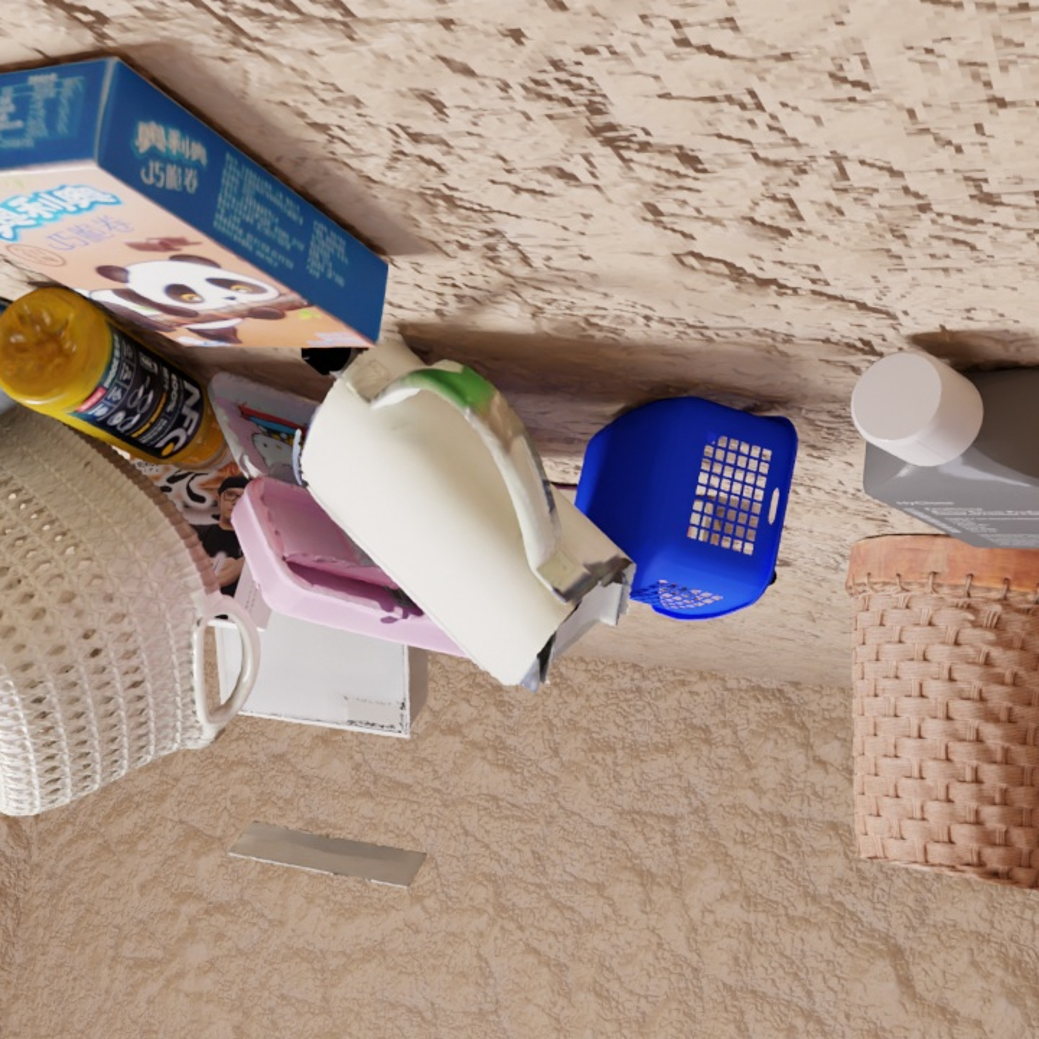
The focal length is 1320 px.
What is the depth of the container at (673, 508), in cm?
61.0
